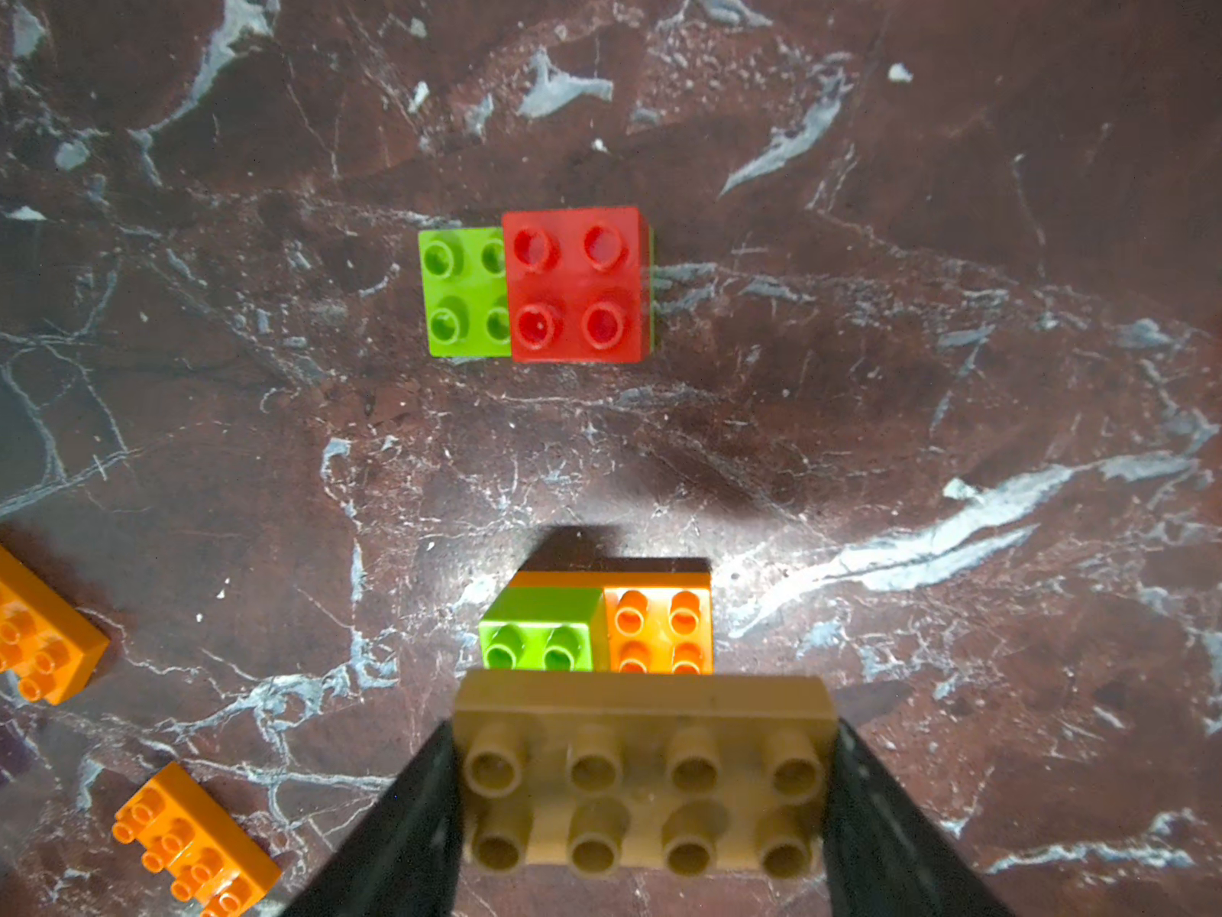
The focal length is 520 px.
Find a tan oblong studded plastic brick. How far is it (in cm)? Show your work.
Position in the image: (663, 772)
Edge pixels: (461, 771), (827, 779)
Size in the image = √((827 − 461)² + (779 − 771)²) = 366 px
True size ≈ 5.9 cm
Distance from the camera = focal length × true size / size in the image = 520 × 5.9 / 366 = 8.4 cm
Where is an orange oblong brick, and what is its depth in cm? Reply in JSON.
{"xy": [195, 842], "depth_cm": 20.9}
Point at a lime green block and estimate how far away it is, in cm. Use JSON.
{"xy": [464, 284], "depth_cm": 14.2}
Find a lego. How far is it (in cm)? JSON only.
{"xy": [52, 673], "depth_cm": 19.9}
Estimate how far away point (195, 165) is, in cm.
15.6
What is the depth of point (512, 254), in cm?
11.5
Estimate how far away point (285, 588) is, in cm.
18.6
